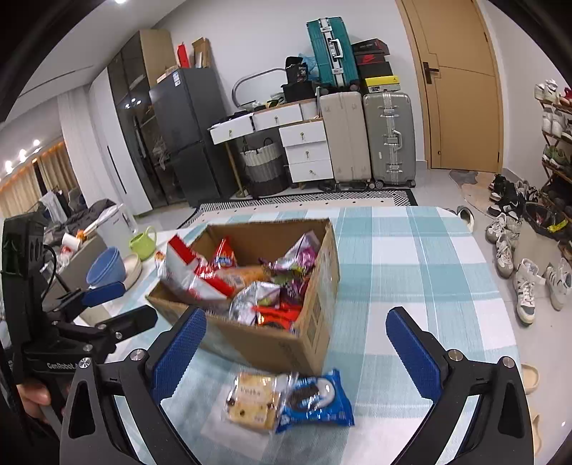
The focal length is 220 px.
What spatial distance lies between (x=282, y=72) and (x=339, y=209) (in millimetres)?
1950

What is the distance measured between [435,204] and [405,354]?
160.1cm

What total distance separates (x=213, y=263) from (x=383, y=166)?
1.633 metres

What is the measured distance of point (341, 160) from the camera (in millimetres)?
1663

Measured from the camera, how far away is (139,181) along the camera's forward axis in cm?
251.5

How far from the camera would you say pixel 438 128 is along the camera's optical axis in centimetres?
157.2

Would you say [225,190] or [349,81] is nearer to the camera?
[349,81]

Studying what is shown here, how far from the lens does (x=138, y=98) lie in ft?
5.788

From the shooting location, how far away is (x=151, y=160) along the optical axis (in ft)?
7.643

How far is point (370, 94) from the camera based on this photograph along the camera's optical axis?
1263 millimetres

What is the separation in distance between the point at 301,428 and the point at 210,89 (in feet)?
8.468

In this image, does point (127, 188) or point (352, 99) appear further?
point (127, 188)

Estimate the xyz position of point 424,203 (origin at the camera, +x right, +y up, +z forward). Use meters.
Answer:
(0.923, 0.319, 1.368)

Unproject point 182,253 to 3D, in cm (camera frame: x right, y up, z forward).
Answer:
(-12.3, -0.6, 21.6)

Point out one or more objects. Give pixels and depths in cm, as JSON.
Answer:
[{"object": "brown cardboard box", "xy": [314, 322], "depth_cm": 18.3}, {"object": "checked-cloth worktop", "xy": [410, 258], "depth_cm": 33.6}]

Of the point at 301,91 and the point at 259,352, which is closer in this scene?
the point at 259,352

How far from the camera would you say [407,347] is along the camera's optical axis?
8.0 centimetres

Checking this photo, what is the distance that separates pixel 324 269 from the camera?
21.7cm
